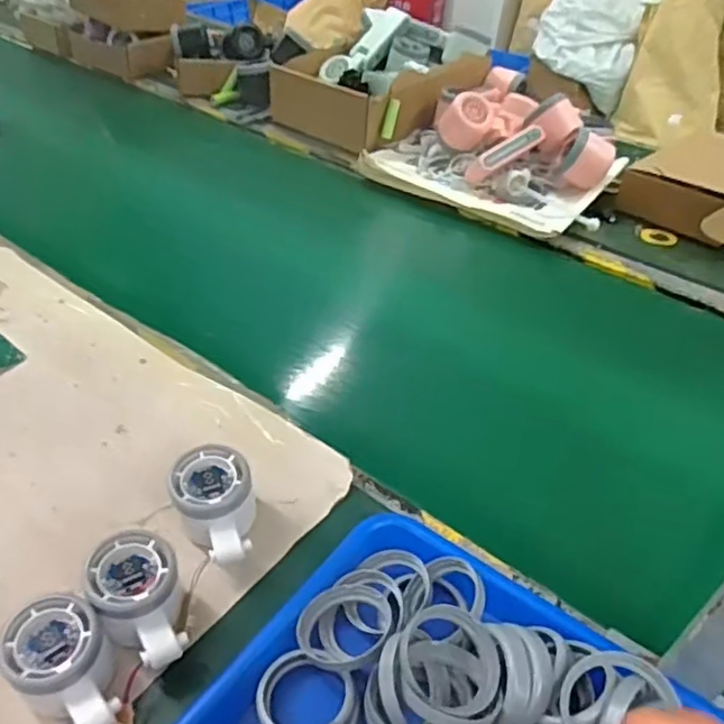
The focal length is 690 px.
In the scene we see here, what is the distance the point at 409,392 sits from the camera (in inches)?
29.59

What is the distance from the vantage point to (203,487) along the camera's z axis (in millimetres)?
458

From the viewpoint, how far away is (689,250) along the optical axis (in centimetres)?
79.2

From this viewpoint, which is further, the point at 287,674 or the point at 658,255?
the point at 658,255

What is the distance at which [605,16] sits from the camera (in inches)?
89.72

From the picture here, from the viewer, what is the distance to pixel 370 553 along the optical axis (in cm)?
45.4

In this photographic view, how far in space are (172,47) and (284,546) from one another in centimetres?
90.6

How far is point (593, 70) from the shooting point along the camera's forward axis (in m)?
2.240

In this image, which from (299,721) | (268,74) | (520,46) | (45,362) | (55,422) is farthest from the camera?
(520,46)

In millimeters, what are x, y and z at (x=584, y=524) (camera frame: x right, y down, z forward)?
(208, 155, 656)

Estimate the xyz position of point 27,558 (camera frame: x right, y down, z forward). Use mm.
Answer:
(-237, 139, 462)

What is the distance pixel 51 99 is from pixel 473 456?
914 mm

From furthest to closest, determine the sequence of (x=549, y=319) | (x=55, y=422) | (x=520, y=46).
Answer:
(x=520, y=46) → (x=549, y=319) → (x=55, y=422)

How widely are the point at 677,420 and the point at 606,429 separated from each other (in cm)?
6.1

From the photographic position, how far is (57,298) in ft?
2.244

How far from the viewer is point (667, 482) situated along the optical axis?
0.640 meters

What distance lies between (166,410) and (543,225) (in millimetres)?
476

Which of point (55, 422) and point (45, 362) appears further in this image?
point (45, 362)

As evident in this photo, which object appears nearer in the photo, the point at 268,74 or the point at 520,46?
the point at 268,74

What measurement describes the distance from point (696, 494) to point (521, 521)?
0.153 meters

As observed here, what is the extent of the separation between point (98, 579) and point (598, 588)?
1.469ft

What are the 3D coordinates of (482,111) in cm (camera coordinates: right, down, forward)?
(14.6, -30.6, 88.6)

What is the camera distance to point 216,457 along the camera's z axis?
47.4cm
